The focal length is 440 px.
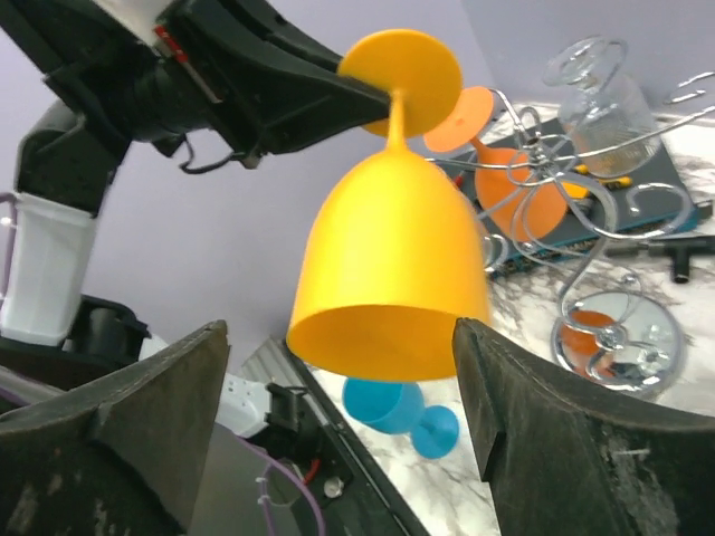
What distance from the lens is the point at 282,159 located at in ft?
2.621

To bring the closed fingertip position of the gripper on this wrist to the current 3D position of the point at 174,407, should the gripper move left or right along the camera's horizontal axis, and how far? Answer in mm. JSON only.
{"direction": "left", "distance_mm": 40}

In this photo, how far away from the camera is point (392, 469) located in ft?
2.028

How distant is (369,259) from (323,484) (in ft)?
1.965

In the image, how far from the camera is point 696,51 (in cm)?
60.7

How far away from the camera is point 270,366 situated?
894mm

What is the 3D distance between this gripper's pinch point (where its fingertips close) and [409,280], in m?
0.028

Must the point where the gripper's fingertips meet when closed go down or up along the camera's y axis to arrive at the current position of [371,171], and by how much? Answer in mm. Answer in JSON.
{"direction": "up", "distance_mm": 65}

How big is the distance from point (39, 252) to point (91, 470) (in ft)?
1.213

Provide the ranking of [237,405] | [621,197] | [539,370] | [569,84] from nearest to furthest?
[539,370] → [569,84] → [237,405] → [621,197]

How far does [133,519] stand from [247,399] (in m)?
0.524

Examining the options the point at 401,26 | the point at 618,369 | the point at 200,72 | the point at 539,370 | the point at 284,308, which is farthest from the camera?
the point at 284,308

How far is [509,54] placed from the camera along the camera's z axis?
0.872 meters

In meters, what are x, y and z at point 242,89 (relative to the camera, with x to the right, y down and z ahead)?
(-0.070, -0.107, 0.257)

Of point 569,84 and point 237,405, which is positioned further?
point 237,405

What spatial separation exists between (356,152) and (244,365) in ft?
1.661

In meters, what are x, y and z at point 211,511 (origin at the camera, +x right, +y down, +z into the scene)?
(-0.260, 0.419, 0.754)

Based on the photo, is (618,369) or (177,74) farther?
(618,369)

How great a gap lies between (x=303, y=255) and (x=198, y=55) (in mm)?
666

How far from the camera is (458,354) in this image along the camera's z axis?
14.9cm

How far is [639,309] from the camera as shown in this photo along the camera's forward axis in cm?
53.8

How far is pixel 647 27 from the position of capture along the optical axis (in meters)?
0.630

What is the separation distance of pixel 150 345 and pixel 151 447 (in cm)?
47.1

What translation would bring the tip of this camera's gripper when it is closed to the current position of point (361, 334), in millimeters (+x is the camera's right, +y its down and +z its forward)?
(6, 10, 56)

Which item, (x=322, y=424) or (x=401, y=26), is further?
(x=401, y=26)

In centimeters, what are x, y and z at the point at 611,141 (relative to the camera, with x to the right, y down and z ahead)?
(22.9, -11.9, 39.6)

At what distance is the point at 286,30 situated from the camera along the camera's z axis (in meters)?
0.254
